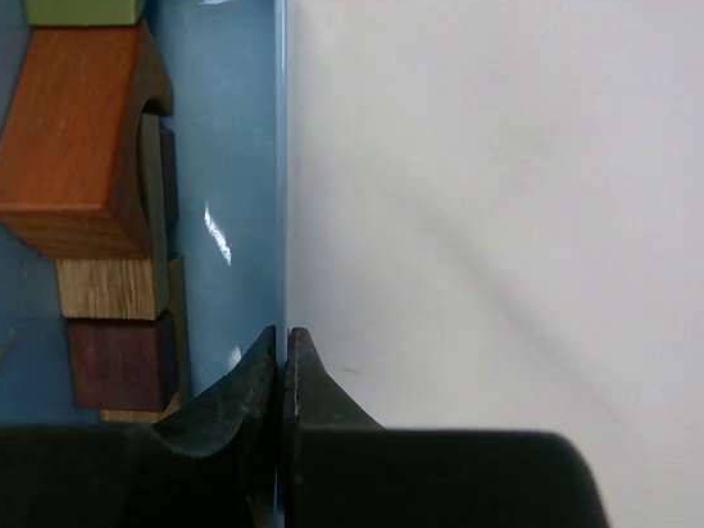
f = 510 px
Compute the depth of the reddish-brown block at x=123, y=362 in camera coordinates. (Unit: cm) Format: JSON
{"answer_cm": 15.7}
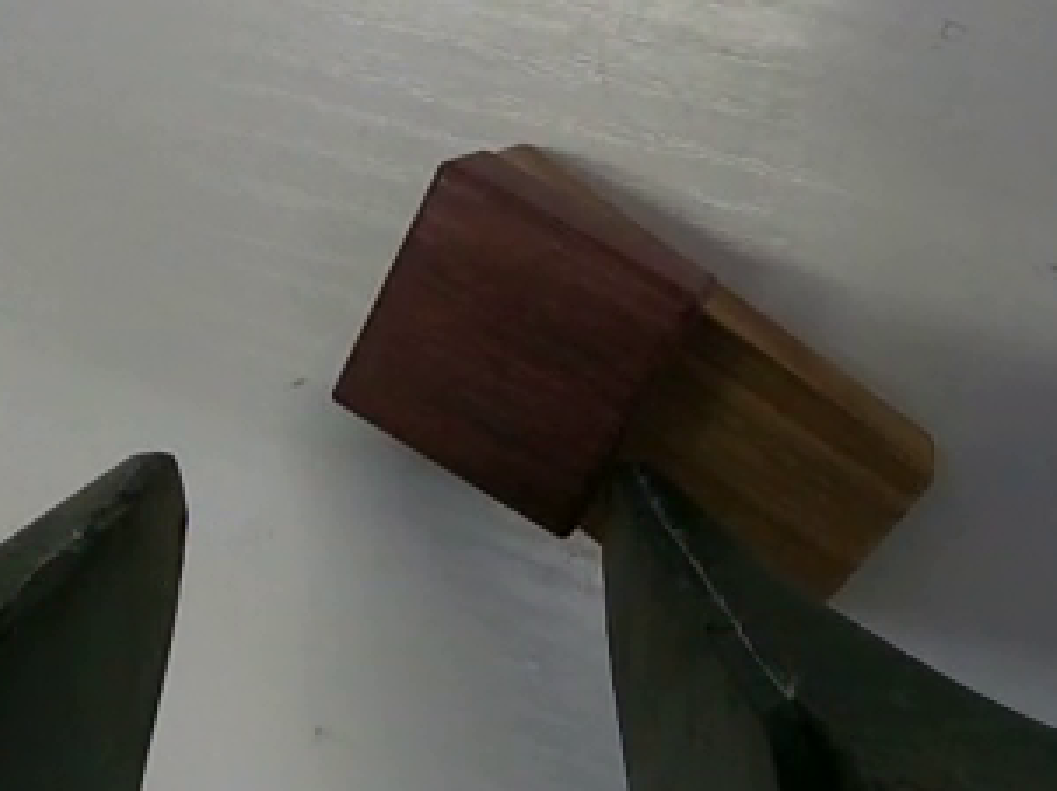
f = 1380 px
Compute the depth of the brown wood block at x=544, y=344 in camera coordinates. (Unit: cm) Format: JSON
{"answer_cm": 13.8}
